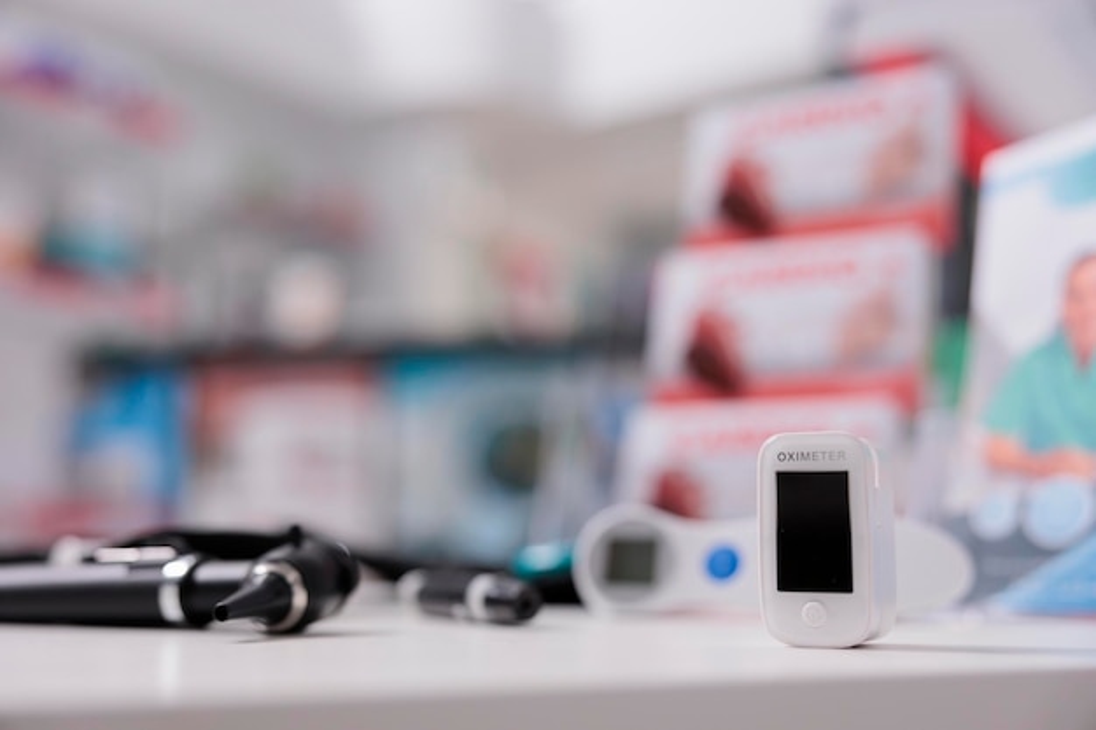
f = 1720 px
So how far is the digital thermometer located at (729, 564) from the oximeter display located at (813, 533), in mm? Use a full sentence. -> distance from the digital thermometer located at (729, 564) to the oximeter display located at (813, 533) is roughly 141 millimeters
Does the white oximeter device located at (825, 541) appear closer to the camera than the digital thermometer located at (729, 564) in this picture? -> Yes.
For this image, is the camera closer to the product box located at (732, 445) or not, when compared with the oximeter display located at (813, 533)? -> No.
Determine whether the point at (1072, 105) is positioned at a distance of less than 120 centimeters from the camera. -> Yes.
